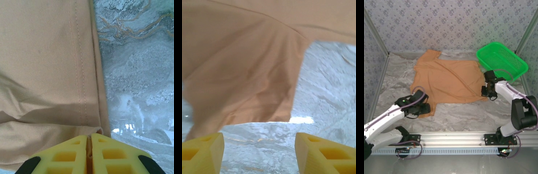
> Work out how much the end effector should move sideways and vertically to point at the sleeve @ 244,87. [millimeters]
Left: 16 millimetres, up: 2 millimetres
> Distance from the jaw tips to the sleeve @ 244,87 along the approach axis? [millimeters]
Approximately 78 millimetres
